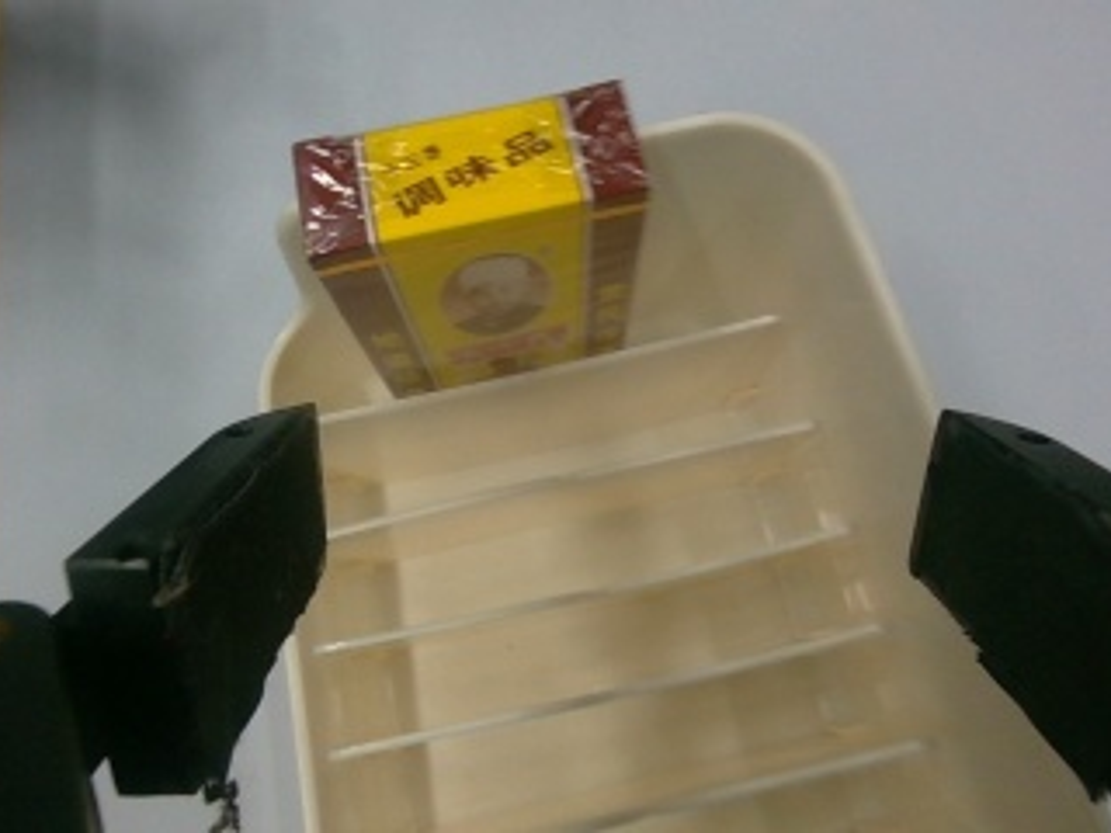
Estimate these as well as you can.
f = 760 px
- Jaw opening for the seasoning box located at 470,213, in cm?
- It measures about 5.7 cm.
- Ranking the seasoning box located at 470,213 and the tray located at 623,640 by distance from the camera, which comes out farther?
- The tray is farther.
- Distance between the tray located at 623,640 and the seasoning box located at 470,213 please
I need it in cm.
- Approximately 14.5 cm.
